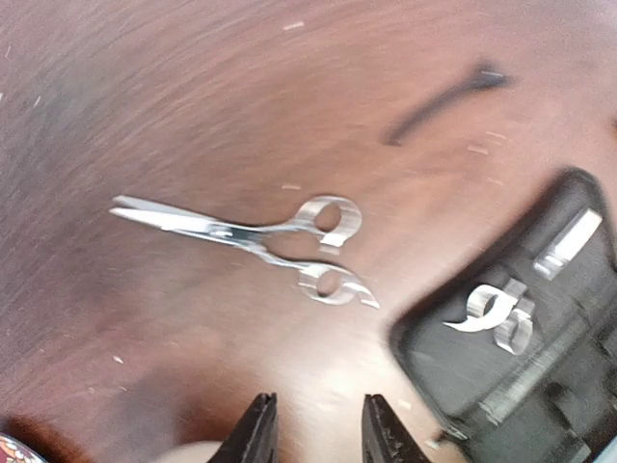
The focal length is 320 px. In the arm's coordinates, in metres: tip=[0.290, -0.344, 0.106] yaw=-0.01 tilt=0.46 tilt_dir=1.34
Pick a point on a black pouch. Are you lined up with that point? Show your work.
Black pouch: at (536, 405)
Where the gripper would land: (302, 333)
Gap right in the image ~ 0.187 m
Gap up in the image ~ -0.075 m
Image right, in the arm's axes = (cos(yaw), sin(yaw)) = (cos(-0.01), sin(-0.01)) = (1.000, -0.010)
Image up, in the arm's axes = (-sin(yaw), cos(yaw)) = (0.010, 1.000)
Move = gap right * image right + gap up * image up = 0.187 * (1.000, -0.010) + (-0.075) * (0.010, 1.000) = (0.186, -0.077) m
Target = tip + move = (0.290, -0.344) + (0.186, -0.077) = (0.476, -0.421) m
Length of the move = sqrt(0.186**2 + (-0.077)**2) = 0.201 m
Lined up (within 0.02 m)? 0.201 >= 0.02, so no
